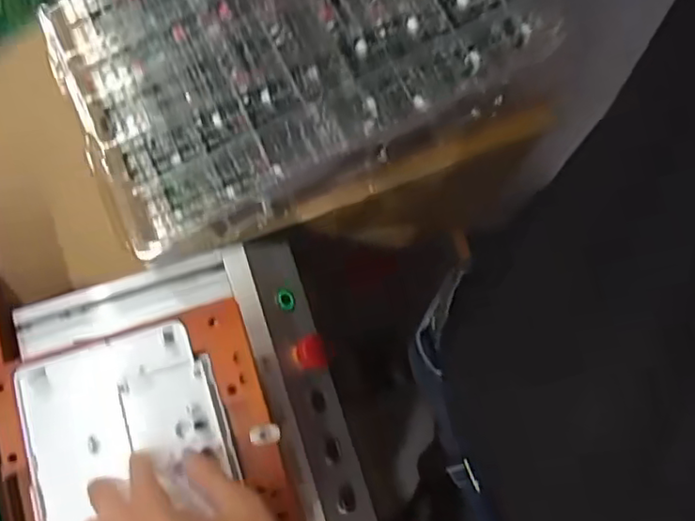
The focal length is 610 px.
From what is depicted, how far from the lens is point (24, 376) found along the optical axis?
0.41 metres

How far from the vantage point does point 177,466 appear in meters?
0.41

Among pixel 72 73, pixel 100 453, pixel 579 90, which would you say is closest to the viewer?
pixel 100 453

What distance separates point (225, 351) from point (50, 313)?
0.569ft

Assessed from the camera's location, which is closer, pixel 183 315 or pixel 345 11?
pixel 183 315

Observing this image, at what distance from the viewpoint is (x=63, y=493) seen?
40.2 cm

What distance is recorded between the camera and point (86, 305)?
0.49 metres

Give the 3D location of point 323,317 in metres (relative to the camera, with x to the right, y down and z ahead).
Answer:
(-0.046, 0.101, 1.074)

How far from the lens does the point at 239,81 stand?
1.634 ft

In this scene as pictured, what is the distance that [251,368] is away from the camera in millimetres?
428

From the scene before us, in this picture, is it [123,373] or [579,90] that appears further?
[579,90]

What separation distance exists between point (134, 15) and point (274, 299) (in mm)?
272

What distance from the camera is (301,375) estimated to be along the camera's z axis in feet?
1.65

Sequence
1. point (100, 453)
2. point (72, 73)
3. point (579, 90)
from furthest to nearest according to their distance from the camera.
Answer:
point (579, 90) → point (72, 73) → point (100, 453)

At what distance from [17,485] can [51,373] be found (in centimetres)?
7.9

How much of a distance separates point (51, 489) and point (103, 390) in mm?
75

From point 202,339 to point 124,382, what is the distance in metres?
0.06

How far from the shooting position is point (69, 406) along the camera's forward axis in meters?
0.41

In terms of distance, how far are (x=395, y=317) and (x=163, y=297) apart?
0.66 m

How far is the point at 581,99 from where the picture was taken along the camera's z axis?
595mm

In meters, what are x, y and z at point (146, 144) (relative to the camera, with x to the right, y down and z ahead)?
(-0.170, -0.098, 0.495)

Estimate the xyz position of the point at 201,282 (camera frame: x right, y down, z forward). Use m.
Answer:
(-0.125, 0.018, 0.502)

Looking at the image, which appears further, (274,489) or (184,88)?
(184,88)
